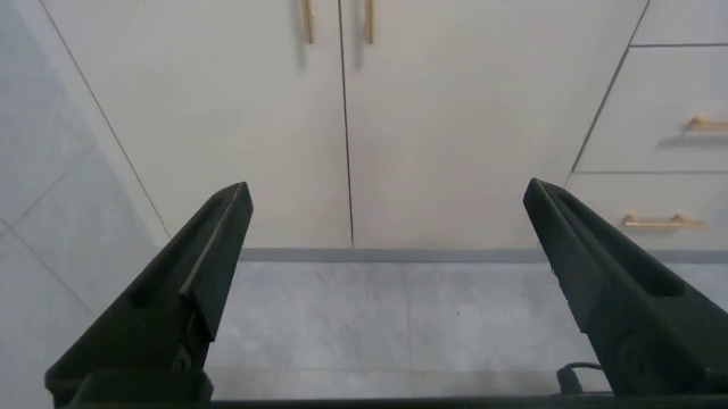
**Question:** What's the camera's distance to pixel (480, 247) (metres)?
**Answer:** 0.815 m

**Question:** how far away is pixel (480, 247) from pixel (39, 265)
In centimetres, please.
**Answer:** 80.3 cm

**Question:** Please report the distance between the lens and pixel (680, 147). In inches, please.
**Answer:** 24.5 in

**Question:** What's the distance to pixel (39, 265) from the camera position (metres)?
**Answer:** 0.561 m

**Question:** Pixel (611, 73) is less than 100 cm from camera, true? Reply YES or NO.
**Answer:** YES

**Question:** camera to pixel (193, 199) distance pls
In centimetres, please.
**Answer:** 73.6 cm

